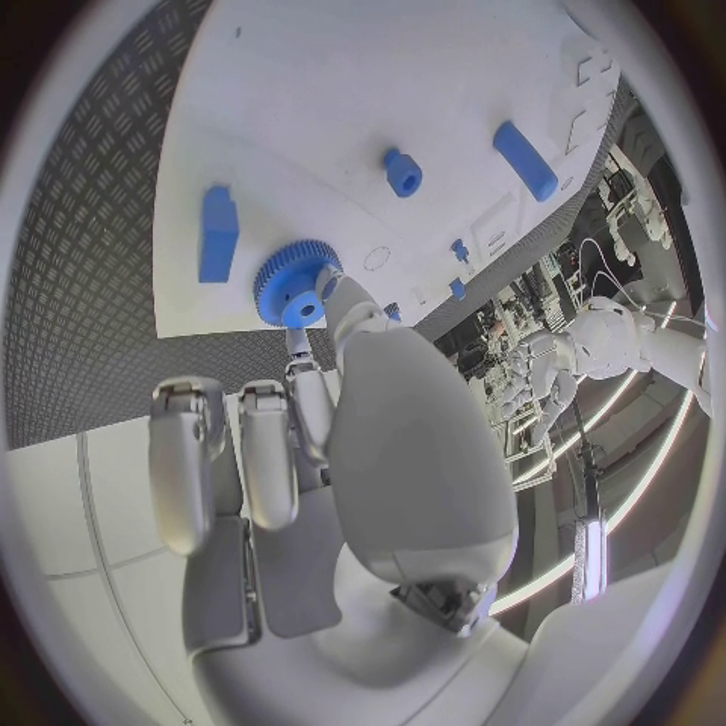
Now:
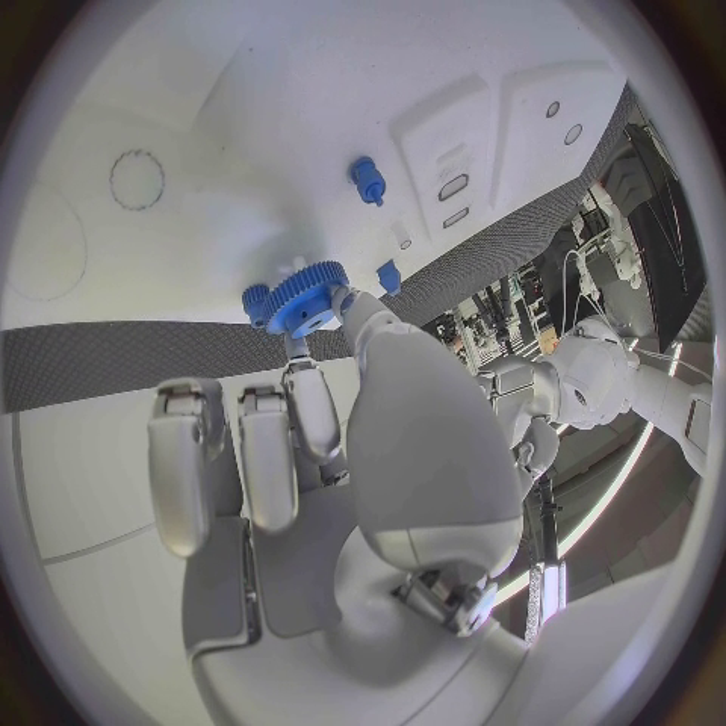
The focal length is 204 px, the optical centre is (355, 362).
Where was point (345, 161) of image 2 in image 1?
[451, 242]
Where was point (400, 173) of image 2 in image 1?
[471, 240]
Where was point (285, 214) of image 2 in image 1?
[420, 267]
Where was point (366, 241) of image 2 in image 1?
[449, 271]
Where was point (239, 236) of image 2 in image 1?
[399, 279]
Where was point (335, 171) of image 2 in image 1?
[445, 247]
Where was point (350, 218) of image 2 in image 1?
[445, 263]
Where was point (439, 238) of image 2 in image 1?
[487, 260]
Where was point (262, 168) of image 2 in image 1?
[421, 252]
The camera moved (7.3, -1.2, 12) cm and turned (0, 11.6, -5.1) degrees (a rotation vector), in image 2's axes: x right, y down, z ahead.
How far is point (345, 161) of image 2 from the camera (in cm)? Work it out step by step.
Same point in image 1: (451, 242)
Lens distortion: too large to triangulate
Depth by eye ≈ 8.2 cm
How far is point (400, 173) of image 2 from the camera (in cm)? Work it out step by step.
Same point in image 1: (471, 240)
Lens distortion: too large to triangulate
Depth by eye ≈ 9.8 cm
